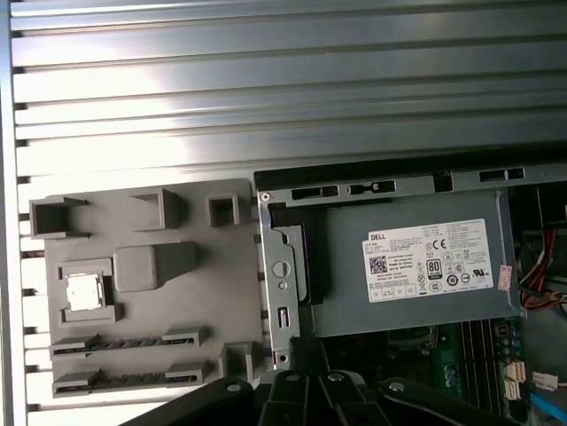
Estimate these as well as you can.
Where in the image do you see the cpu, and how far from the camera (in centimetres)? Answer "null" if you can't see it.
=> (83,291), 34.7 centimeters
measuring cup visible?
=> no
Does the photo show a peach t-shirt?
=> no
